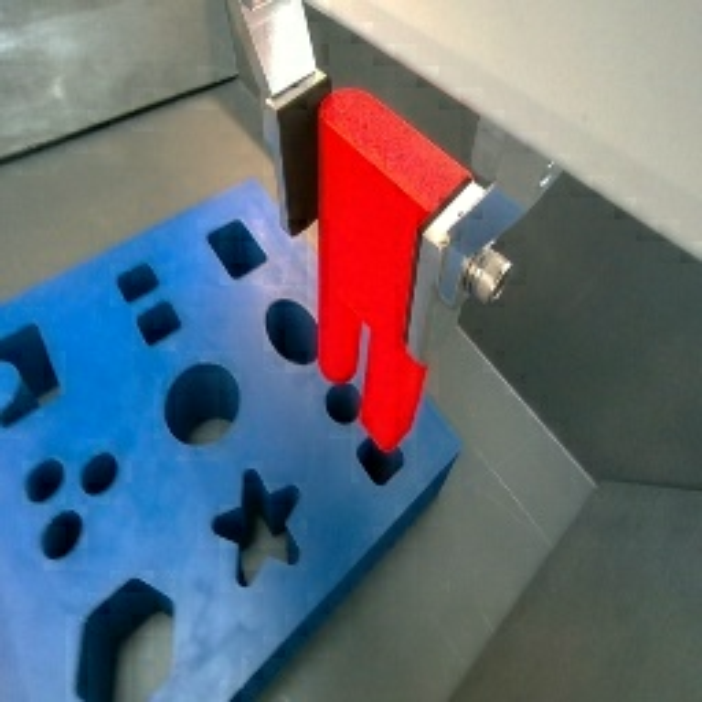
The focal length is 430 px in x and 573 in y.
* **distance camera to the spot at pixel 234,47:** 0.500 meters.
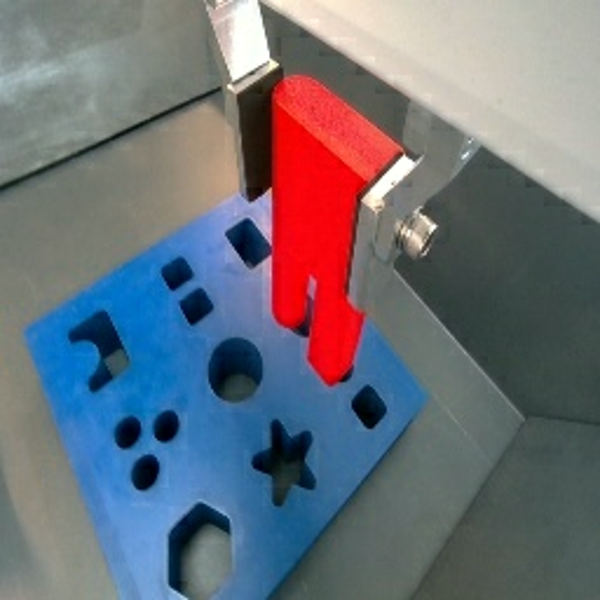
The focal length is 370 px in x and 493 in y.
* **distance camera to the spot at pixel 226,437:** 0.261 meters.
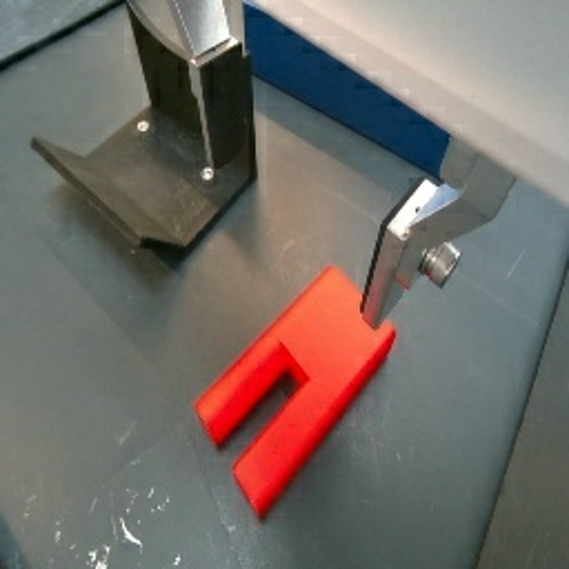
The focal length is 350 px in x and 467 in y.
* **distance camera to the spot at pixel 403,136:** 0.272 meters.
